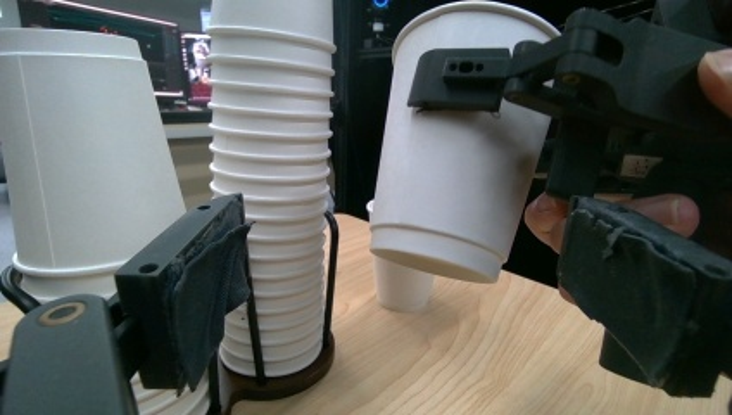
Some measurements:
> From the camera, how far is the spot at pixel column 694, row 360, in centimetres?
6 cm
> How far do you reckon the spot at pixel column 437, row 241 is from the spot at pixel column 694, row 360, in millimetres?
88 mm
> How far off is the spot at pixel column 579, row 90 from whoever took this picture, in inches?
5 in
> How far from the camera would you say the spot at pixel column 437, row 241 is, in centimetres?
15 cm
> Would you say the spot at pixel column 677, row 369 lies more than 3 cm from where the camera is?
Yes
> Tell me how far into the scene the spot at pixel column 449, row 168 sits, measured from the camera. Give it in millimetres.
147 mm
